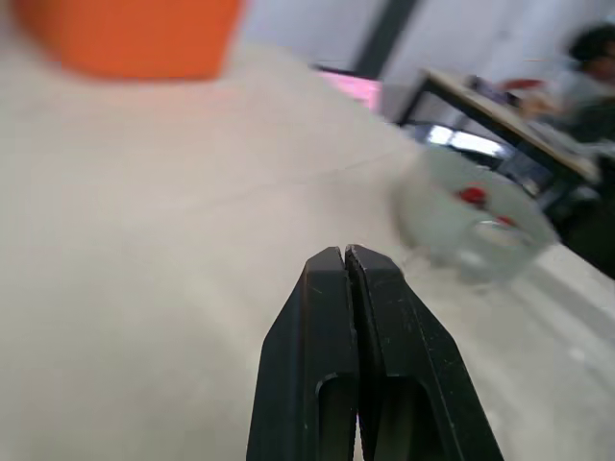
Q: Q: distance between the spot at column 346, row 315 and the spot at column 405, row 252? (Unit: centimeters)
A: 32.9
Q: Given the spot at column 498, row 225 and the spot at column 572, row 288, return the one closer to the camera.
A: spot at column 498, row 225
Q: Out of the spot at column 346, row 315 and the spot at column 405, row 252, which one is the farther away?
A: spot at column 405, row 252
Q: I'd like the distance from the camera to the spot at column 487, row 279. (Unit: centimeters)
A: 37.9
